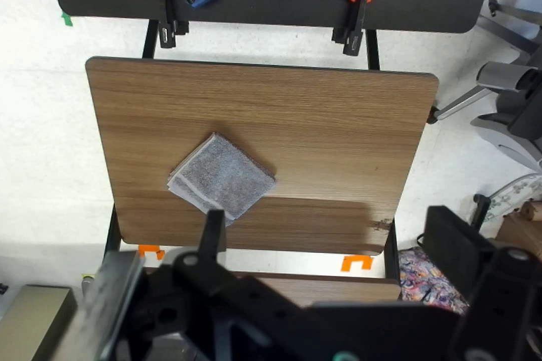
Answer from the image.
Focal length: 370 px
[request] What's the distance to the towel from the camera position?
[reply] approx. 73.3 centimeters
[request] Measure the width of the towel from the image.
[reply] approx. 16.3 centimeters
